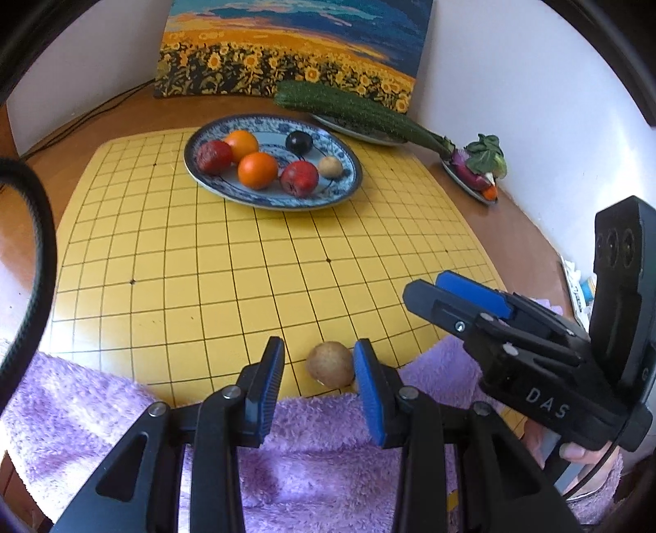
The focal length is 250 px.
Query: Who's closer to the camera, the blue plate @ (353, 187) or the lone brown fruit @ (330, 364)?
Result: the lone brown fruit
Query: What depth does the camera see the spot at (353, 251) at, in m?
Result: 0.200 m
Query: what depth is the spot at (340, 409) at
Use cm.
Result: 11.7 cm
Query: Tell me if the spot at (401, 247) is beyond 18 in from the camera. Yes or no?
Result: no
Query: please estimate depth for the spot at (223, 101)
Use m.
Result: 0.304 m
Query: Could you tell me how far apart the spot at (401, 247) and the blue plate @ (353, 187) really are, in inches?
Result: 2.8 in
